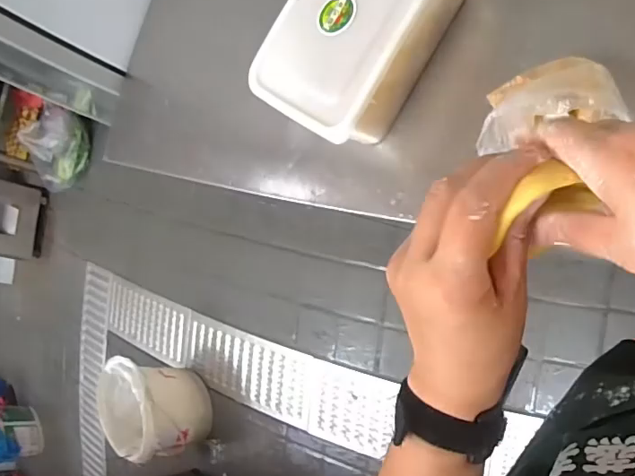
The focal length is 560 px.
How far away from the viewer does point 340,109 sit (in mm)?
600

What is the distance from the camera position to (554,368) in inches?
47.76

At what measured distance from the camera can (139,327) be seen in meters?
2.269

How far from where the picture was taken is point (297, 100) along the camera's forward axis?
2.089ft

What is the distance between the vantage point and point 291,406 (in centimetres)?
170.9

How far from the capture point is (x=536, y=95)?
46.8cm

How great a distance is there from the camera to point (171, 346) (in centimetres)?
211.3
